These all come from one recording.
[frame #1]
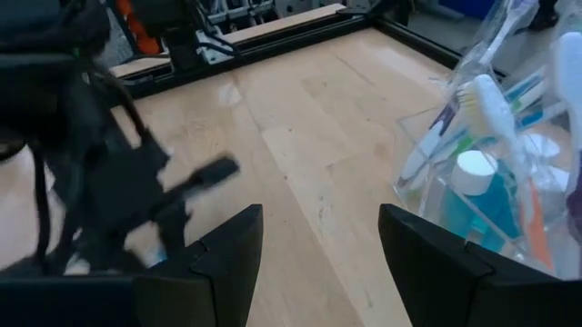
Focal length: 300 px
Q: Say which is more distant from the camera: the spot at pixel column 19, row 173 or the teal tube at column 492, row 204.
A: The spot at pixel column 19, row 173.
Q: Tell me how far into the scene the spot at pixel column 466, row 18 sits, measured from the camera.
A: 98.2 in.
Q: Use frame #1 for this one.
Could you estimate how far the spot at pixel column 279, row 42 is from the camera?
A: 21.7 in.
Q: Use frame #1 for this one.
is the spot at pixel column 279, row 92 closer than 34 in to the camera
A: Yes.
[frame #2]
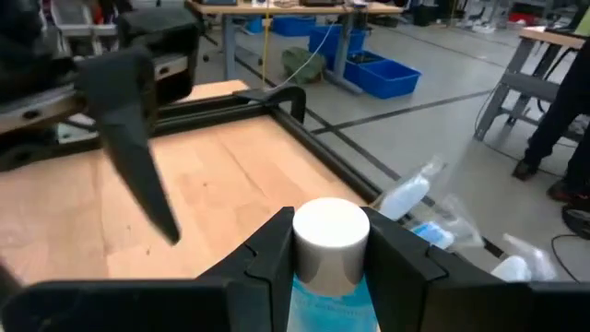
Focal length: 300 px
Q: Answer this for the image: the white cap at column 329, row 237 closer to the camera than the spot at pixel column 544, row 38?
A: Yes.
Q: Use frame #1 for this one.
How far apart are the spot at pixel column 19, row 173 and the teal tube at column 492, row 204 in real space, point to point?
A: 21.8 in.
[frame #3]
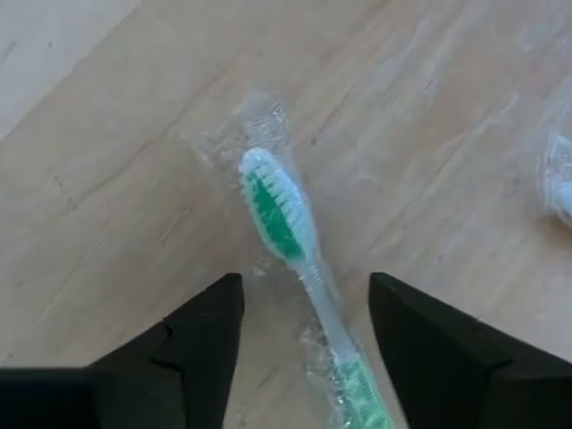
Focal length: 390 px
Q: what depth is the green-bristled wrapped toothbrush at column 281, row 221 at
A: 3.3 in.
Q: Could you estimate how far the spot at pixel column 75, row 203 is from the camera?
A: 3.3 in.
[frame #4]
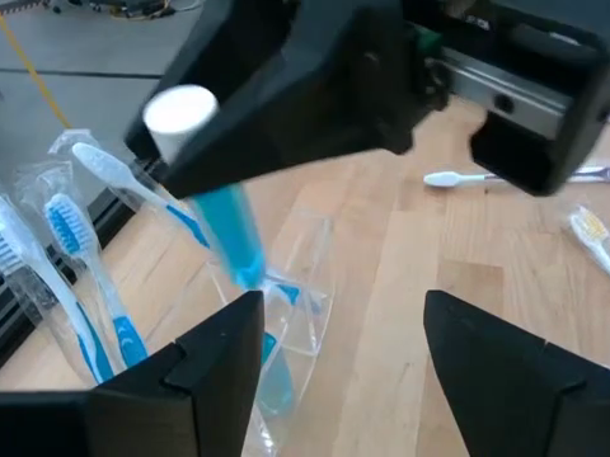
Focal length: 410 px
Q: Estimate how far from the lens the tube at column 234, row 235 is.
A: 6.3 in.
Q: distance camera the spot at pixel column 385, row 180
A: 16.0 in.
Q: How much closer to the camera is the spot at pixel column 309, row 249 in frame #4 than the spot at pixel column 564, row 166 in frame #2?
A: 70.8 in.
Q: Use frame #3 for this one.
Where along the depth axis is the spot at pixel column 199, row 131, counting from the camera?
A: 3.5 in.
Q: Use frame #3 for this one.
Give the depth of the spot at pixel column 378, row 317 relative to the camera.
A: 3.9 in.
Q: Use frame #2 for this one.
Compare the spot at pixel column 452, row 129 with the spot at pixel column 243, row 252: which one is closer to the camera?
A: The spot at pixel column 243, row 252.
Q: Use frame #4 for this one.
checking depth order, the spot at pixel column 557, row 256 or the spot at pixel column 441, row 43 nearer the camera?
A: The spot at pixel column 441, row 43.
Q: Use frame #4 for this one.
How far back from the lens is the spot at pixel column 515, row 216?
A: 13.8 in.
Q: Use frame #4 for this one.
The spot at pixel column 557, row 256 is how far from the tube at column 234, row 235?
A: 10.7 in.
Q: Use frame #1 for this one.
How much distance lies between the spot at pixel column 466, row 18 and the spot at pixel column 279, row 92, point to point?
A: 109.5 in.
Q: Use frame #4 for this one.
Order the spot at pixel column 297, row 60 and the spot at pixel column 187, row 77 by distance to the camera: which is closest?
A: The spot at pixel column 297, row 60.
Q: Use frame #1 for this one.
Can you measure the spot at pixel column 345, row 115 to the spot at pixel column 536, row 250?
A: 10.6 in.
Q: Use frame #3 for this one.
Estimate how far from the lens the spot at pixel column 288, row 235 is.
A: 3.4 in.
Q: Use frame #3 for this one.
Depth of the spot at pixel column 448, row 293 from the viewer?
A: 4.1 in.
